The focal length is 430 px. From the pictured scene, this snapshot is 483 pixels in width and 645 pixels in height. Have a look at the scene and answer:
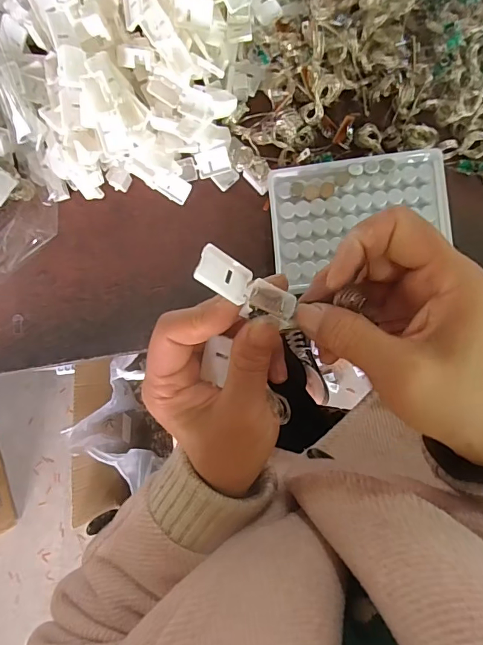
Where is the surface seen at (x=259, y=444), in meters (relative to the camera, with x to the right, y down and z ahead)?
(0.010, 0.066, 0.231)

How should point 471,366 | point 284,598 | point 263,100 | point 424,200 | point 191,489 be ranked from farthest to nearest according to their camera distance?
point 263,100, point 424,200, point 191,489, point 284,598, point 471,366

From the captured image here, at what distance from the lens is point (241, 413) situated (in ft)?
0.725

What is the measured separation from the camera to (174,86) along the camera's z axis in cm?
34.2

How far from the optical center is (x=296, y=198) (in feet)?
1.105

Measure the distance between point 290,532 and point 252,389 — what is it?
0.101m

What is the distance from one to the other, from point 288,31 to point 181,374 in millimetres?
300

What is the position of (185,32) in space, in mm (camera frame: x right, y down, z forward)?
(-41, -214, 325)

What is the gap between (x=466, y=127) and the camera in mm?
338

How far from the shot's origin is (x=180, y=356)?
0.727ft

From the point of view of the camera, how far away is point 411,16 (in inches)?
13.03

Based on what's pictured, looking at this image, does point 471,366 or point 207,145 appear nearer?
point 471,366

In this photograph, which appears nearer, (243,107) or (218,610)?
(218,610)

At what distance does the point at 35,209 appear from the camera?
378mm

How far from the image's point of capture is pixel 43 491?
3.618 ft

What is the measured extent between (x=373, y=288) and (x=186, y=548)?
0.193 m

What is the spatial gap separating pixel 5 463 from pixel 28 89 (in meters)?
1.040

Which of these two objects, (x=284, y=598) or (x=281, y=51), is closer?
(x=284, y=598)

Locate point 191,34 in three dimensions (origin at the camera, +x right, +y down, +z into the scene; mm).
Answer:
(-37, -213, 325)

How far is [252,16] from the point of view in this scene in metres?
0.350

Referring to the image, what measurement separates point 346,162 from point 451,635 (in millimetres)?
293

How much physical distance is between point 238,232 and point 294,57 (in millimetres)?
140

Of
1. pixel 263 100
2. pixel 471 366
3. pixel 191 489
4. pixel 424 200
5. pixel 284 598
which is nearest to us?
pixel 471 366
